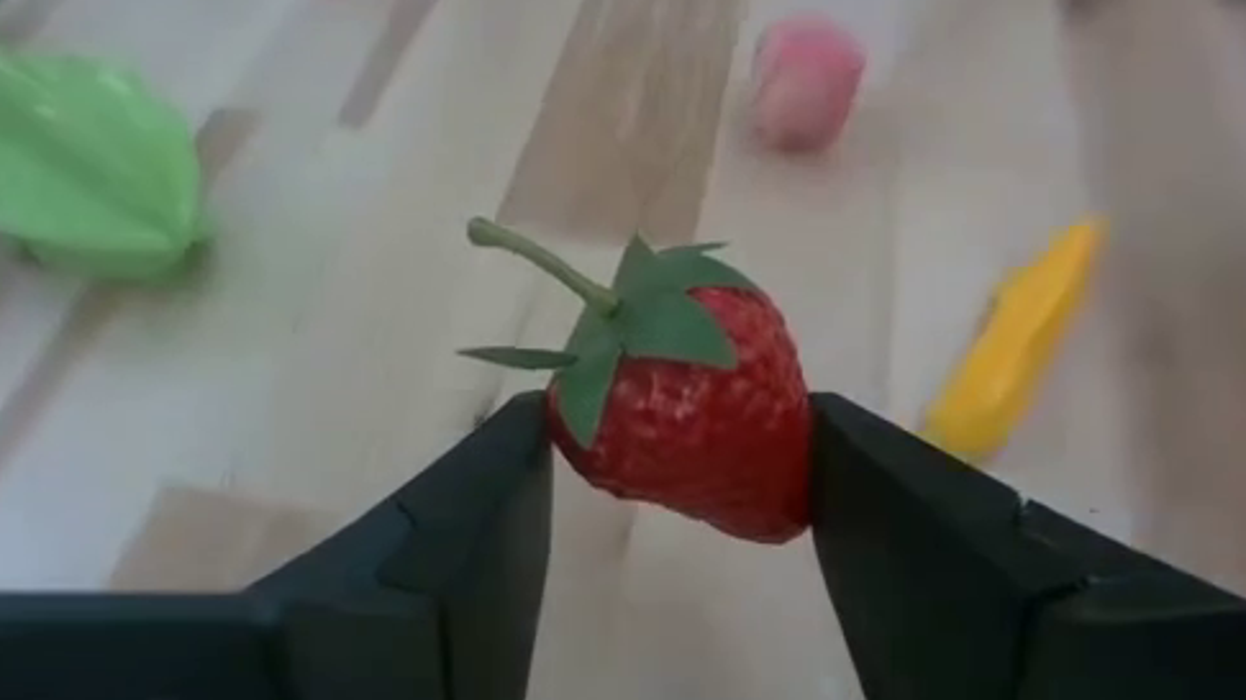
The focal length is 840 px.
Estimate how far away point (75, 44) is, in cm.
24.3
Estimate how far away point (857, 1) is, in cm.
23.8
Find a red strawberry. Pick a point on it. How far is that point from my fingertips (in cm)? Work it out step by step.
Where the fingertips would meet: pixel (679, 428), depth ≈ 10.9 cm
Red strawberry: pixel (680, 403), depth ≈ 9.3 cm
Ahead = object depth - fingertip depth = 9.3 - 10.9 = -1.6 cm
Right of the fingertips ≈ -0.1 cm
Down from the fingertips ≈ -0.5 cm
Total distance = √(ahead² + right² + down²) = √((-1.6)² + (-0.1)² + (-0.5)²) = 1.7 cm
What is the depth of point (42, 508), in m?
0.157
